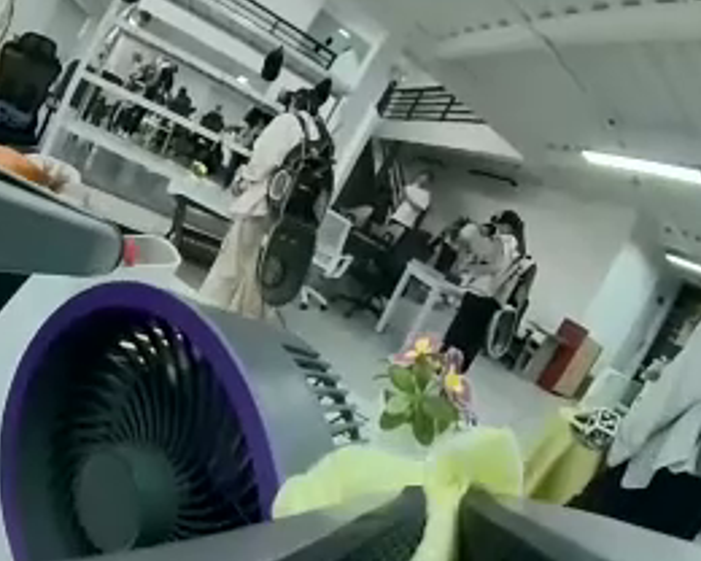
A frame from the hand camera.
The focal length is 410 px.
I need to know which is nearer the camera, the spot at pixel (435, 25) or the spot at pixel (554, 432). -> the spot at pixel (554, 432)
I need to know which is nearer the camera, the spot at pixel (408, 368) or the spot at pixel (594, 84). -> the spot at pixel (408, 368)
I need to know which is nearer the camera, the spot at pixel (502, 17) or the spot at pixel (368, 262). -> the spot at pixel (502, 17)
